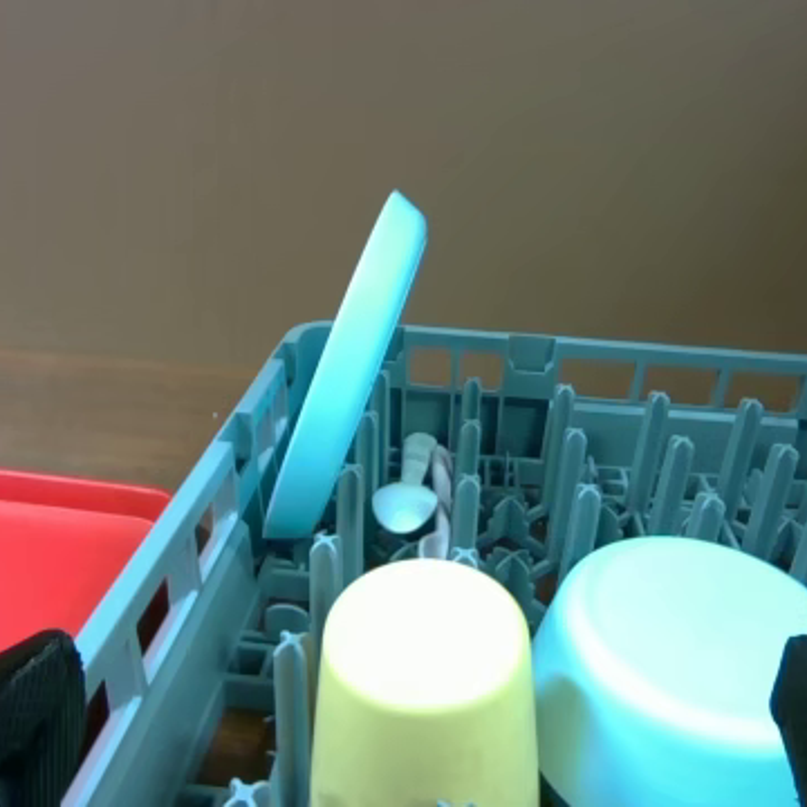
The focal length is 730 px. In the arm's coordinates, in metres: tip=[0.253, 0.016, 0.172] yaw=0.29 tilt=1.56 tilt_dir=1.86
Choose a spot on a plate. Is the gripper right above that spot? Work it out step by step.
Plate: pixel (348, 368)
Going straight down, the gripper lands: below the picture
Offset right in the picture ≈ -0.031 m
Offset up in the picture ≈ 0.199 m
Picture right, in the arm's axes = (cos(yaw), sin(yaw)) = (cos(0.29), sin(0.29)) = (0.958, 0.286)
Picture up, in the arm's axes = (-sin(yaw), cos(yaw)) = (-0.286, 0.958)
Move = offset right × picture right + offset up × picture up = -0.031 × (0.958, 0.286) + 0.199 × (-0.286, 0.958) = (-0.087, 0.182) m
Goal = tip + move = (0.253, 0.016) + (-0.087, 0.182) = (0.166, 0.198) m
Distance to move = √((-0.087)² + 0.182²) = 0.202 m
Lined up (within 0.02 m)? 0.202 ≥ 0.02, so no
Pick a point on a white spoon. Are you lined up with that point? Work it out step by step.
White spoon: pixel (402, 505)
Going straight down, the gripper lands: below the picture
Offset right in the picture ≈ -0.008 m
Offset up in the picture ≈ 0.235 m
Picture right, in the arm's axes = (cos(yaw), sin(yaw)) = (cos(0.29), sin(0.29)) = (0.958, 0.286)
Picture up, in the arm's axes = (-sin(yaw), cos(yaw)) = (-0.286, 0.958)
Move = offset right × picture right + offset up × picture up = -0.008 × (0.958, 0.286) + 0.235 × (-0.286, 0.958) = (-0.075, 0.223) m
Goal = tip + move = (0.253, 0.016) + (-0.075, 0.223) = (0.178, 0.239) m
Distance to move = √((-0.075)² + 0.223²) = 0.235 m
Lined up (within 0.02 m)? 0.235 ≥ 0.02, so no
